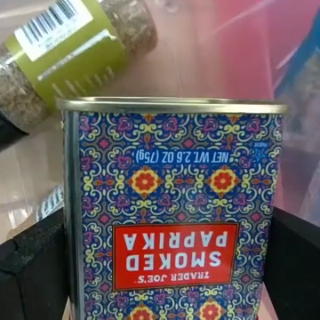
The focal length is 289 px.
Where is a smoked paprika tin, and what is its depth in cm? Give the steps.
Pixel: (173, 213)
Edge pixels: (65, 208), (271, 208)
Size in the image = 271 − 65 = 206 px
Actual size ≈ 5.7 cm
Distance from the camera = focal length × actual size ÷ size in the image = 289 × 5.7 ÷ 206 = 8.0 cm
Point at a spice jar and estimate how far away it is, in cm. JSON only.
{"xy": [40, 66], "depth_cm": 13.0}
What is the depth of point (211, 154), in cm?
7.4
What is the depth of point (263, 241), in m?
0.085
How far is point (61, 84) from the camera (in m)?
0.136
